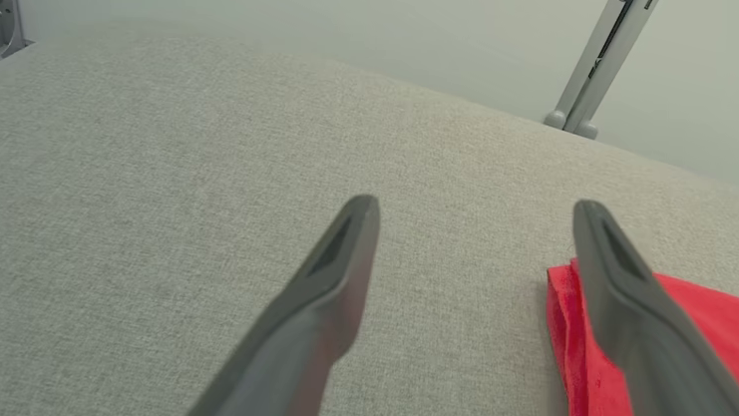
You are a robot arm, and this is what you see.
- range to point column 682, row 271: 352mm
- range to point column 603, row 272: 82mm
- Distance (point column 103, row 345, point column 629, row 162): 489mm
